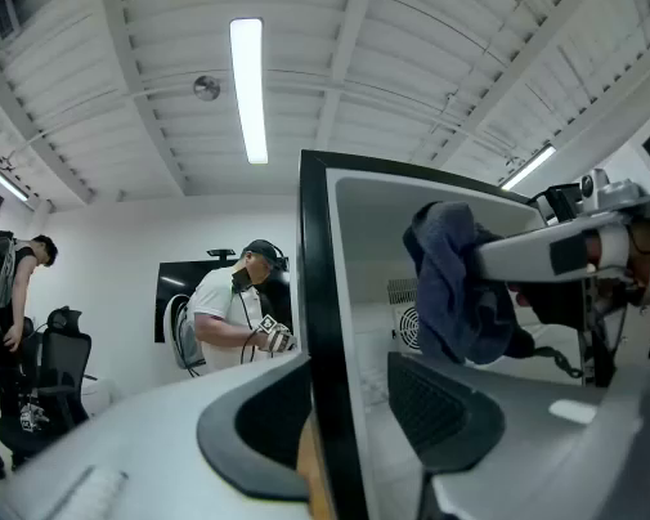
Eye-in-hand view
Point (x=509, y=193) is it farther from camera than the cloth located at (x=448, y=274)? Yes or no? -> yes
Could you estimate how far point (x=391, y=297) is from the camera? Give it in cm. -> ~34.6cm
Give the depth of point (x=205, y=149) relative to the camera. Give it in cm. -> ~190.2cm
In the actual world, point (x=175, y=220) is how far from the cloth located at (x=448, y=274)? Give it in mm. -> ~2976mm
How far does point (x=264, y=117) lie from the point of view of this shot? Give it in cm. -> ~127.4cm
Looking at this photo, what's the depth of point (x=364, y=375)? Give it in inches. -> ~11.6in
